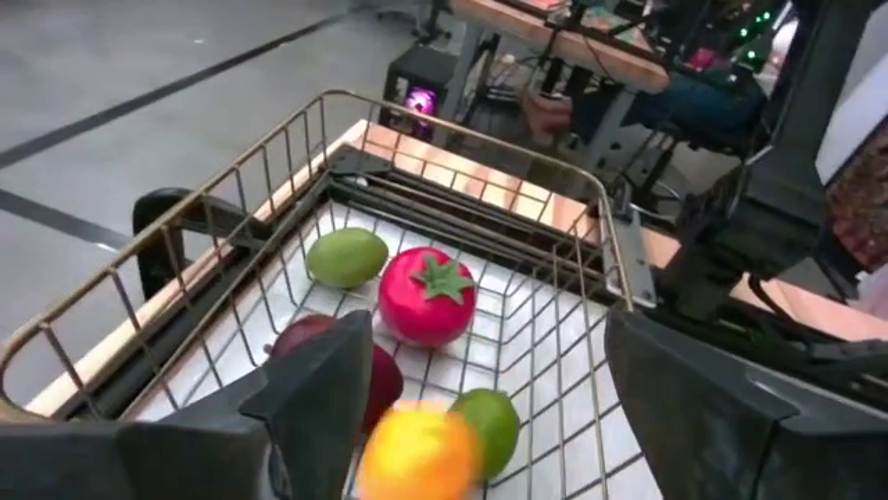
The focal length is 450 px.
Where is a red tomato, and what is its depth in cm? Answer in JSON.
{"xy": [426, 284], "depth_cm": 29.0}
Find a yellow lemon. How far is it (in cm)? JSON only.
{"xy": [421, 463], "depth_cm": 19.1}
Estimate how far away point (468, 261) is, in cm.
41.7
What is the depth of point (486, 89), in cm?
243.5
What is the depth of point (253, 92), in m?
2.275
